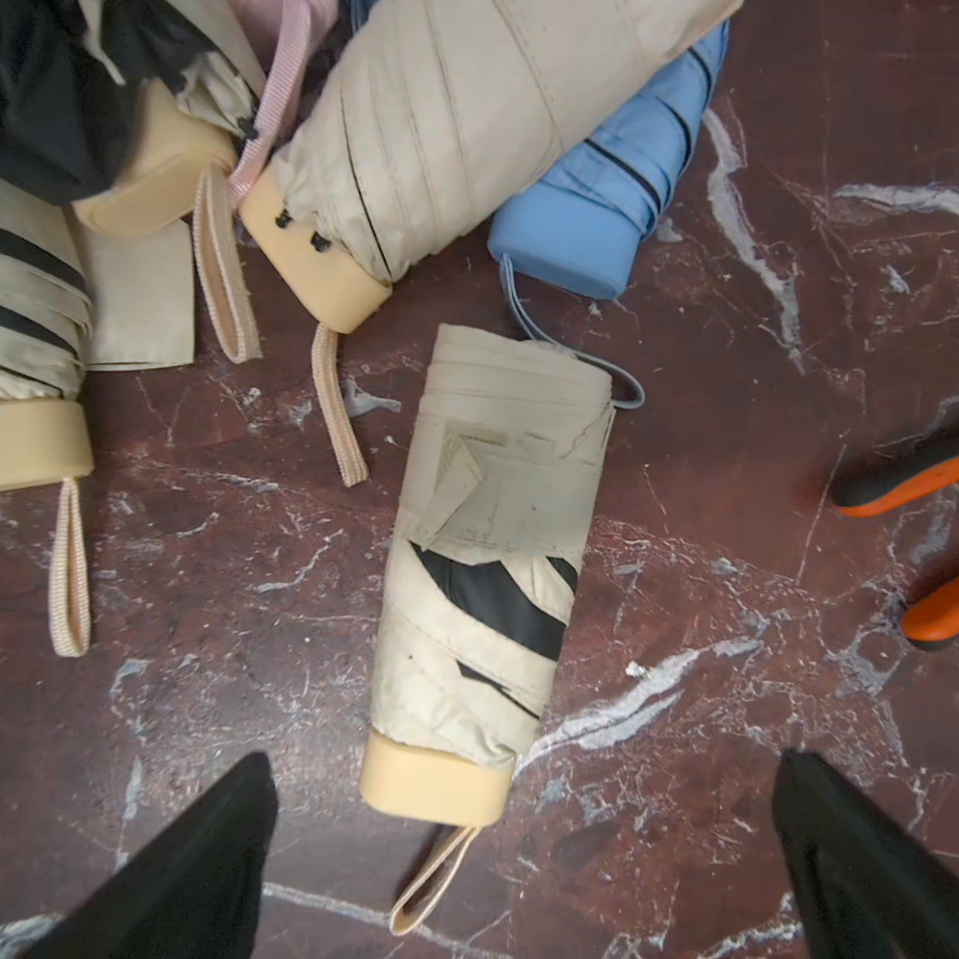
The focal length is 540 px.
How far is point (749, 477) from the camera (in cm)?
23.0
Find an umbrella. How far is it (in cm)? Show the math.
Position in the image: (507, 447)
Opposite edges: (430, 820), (530, 342)
Apparent size = sqrt((530 - 430)^2 + (820 - 342)^2) = 488 px
Physical size ≈ 15.7 cm
Depth = focal length * physical size / apparent size = 540 * 15.7 / 488 = 17.4 cm
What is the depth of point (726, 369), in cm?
22.8
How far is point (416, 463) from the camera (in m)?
0.182
